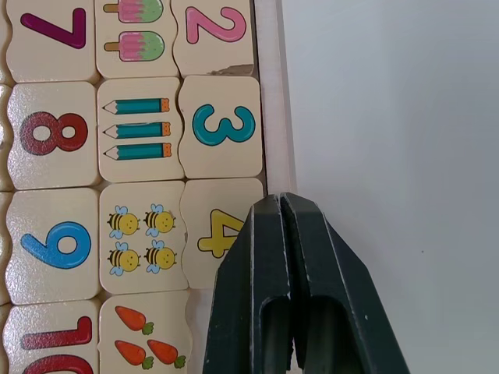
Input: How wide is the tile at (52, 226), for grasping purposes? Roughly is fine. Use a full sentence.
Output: The tile at (52, 226) is approximately 0.03 metres in width.
